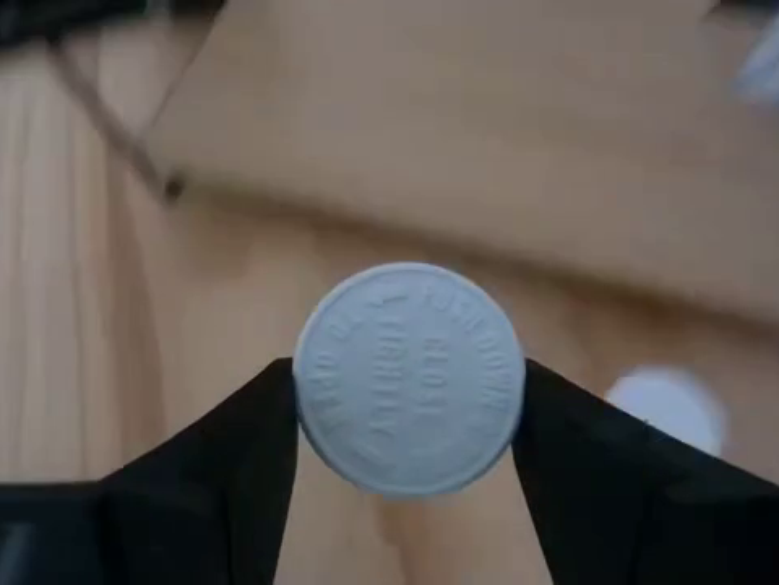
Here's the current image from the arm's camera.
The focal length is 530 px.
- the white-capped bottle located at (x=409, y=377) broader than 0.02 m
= Yes.
